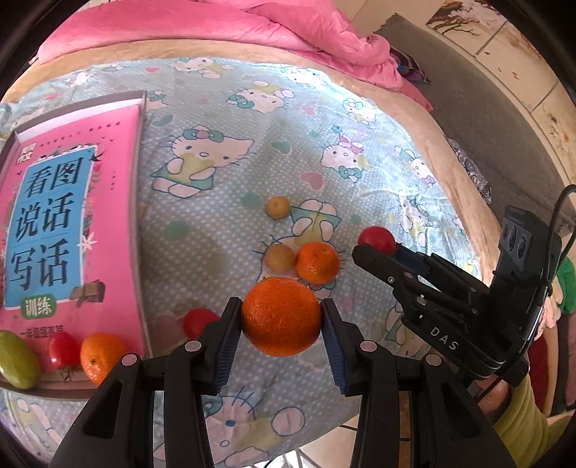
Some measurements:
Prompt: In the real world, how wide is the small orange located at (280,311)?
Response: 0.039 m

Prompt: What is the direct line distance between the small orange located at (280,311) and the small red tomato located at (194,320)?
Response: 0.079 m

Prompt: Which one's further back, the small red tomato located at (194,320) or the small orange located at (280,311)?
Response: The small red tomato

